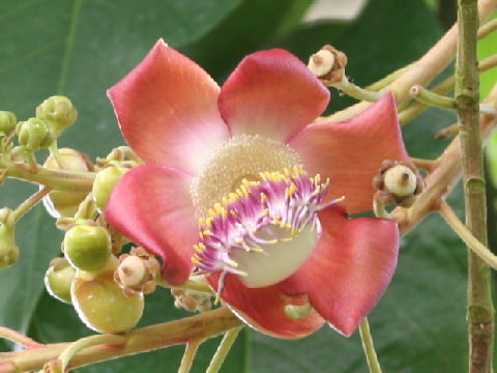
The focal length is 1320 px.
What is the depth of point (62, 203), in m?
0.415
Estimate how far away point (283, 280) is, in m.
0.413
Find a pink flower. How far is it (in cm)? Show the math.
Location: (271, 190)
Edges: (126, 76), (381, 293)
Apparent size = sqrt((381 - 126)^2 + (293 - 76)^2) = 335 px
True size: about 10.5 cm
Distance = focal length * true size / apparent size = 1320 * 10.5 / 335 = 41.4 cm
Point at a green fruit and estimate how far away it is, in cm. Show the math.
Location: (105, 304)
Edges: (72, 284), (137, 322)
Apparent size = sqrt((137 - 72)^2 + (322 - 284)^2) = 75 px
True size: about 2.3 cm
Distance = focal length * true size / apparent size = 1320 * 2.3 / 75 = 40.5 cm
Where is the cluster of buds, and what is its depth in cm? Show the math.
Location: (46, 123)
Edges: (20, 149), (70, 102)
Apparent size = sqrt((70 - 20)^2 + (149 - 102)^2) = 69 px
True size: about 2.2 cm
Distance = focal length * true size / apparent size = 1320 * 2.2 / 69 = 42.1 cm
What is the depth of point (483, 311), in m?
0.419
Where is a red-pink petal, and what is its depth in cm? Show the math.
Location: (169, 110)
Edges: (143, 60), (198, 169)
Apparent size = sqrt((198 - 143)^2 + (169 - 60)^2) = 122 px
True size: about 3.9 cm
Distance = focal length * true size / apparent size = 1320 * 3.9 / 122 = 42.2 cm
